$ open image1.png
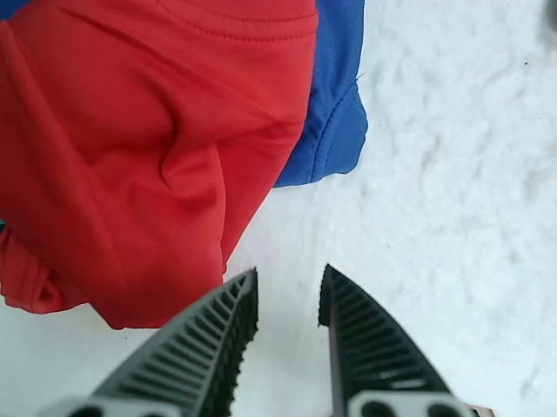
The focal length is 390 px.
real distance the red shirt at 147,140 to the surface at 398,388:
144 millimetres.
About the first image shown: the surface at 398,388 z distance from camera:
82 millimetres.
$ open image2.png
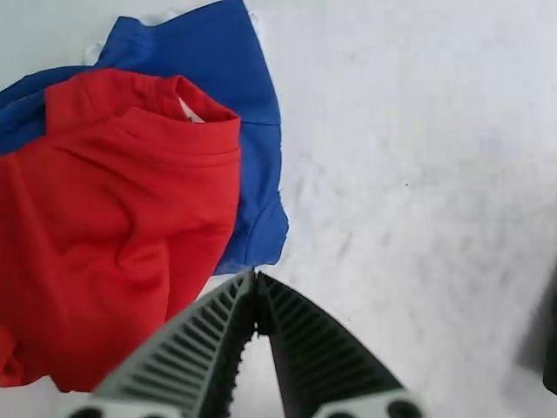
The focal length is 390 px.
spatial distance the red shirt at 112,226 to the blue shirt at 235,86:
123 millimetres.
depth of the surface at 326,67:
297 millimetres.
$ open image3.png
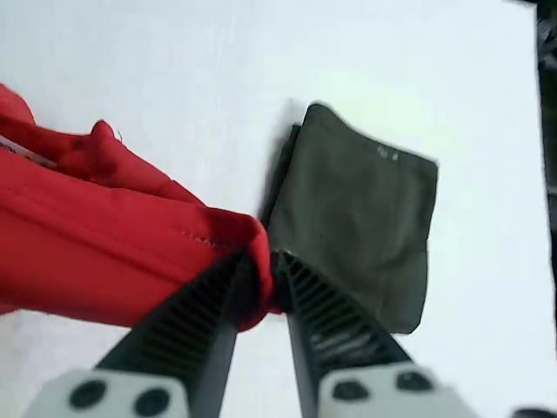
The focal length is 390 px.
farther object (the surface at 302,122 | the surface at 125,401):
The surface at 302,122.
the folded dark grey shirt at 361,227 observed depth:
370 millimetres.
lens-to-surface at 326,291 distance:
114 millimetres.
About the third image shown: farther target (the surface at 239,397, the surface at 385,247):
The surface at 385,247.
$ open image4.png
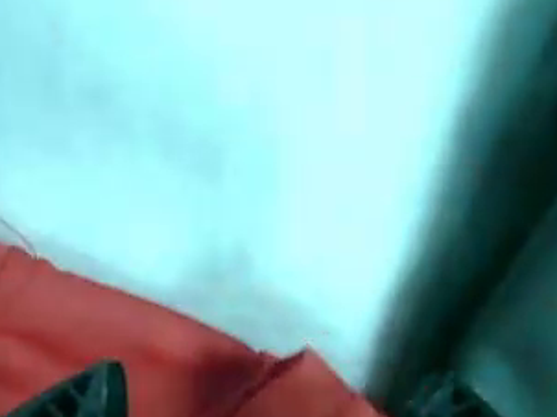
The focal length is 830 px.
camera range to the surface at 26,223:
164 millimetres.
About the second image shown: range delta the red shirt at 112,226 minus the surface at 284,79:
-67 millimetres.
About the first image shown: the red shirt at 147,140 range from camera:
177 millimetres.
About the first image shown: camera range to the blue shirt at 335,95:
206 millimetres.
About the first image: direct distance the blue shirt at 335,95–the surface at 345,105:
8 millimetres.
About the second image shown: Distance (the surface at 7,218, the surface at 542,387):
359 millimetres.
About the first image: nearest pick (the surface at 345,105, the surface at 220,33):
The surface at 220,33.
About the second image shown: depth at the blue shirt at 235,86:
272 millimetres.
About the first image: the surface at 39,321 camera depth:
285 millimetres.
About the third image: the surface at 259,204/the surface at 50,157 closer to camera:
The surface at 50,157.
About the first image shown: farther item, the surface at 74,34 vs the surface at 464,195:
The surface at 464,195.
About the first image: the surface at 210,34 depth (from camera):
163 millimetres.
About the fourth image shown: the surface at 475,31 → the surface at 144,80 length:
63 millimetres.
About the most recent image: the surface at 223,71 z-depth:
162 millimetres.
